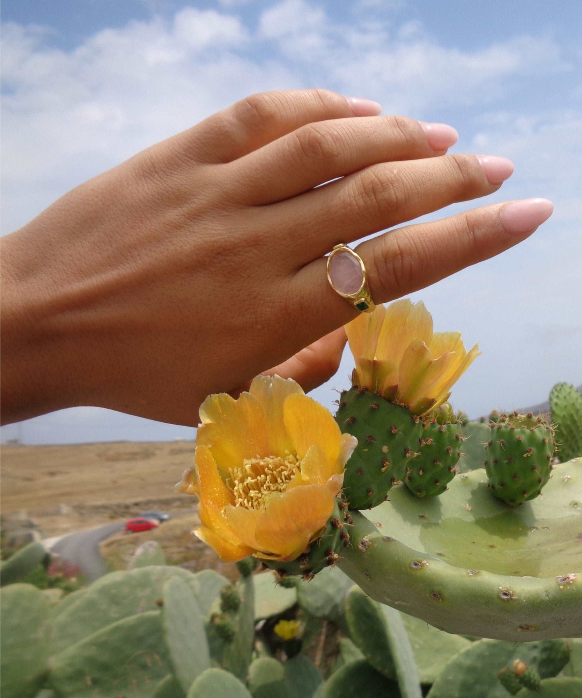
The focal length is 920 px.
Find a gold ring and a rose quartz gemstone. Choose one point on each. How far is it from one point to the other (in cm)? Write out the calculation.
Gold ring: pixel (349, 277), depth: about 30.1 cm
Rose quartz gemstone: pixel (346, 273), depth: about 30.1 cm
Offset across the image: about 0.2 cm
Depth offset = 30.1 - 30.1 = 0.0 cm
Total distance = sqrt(offset across the image^2 + depth offset^2) = sqrt(0.2^2 + 0.0^2) = 0.2 cm
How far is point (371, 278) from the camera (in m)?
0.299
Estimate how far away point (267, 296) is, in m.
0.316
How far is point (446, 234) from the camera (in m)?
0.307
